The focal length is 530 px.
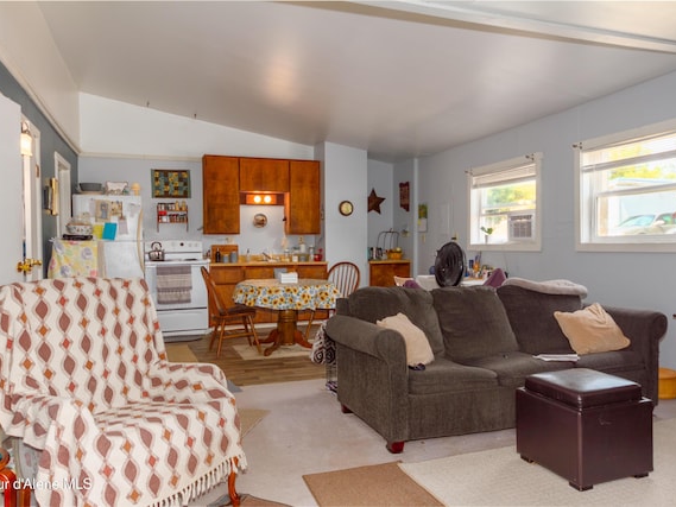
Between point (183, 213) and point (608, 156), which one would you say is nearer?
point (608, 156)

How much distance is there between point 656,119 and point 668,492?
10.1ft

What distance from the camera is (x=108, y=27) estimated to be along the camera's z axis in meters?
4.98

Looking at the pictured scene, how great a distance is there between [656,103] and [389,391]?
3.35 metres

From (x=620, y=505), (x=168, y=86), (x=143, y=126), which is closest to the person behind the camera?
(x=620, y=505)

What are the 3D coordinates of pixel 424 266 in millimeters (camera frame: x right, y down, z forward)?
(1304, 196, 7966)

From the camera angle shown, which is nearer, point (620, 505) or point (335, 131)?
point (620, 505)

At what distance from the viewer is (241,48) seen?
15.6ft

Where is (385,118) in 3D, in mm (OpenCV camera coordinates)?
(556, -1582, 6204)

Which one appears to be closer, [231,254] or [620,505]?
[620,505]

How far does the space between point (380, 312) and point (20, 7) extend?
3474 mm

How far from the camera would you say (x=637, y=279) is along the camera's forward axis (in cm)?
445

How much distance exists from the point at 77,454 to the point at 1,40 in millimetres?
2782

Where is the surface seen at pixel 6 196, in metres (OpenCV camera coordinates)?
(-1.82, -0.31, 2.96)

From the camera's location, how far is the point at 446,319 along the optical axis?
367cm

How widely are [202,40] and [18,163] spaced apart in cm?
223

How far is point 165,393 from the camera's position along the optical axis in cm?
266

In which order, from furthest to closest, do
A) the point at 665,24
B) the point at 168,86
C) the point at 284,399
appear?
the point at 168,86 > the point at 284,399 > the point at 665,24

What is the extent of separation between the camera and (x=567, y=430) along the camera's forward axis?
254 centimetres

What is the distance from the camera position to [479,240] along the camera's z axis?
22.2 ft

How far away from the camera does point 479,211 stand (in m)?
6.79

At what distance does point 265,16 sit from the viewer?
4.01 metres

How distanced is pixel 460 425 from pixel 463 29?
2.69 metres
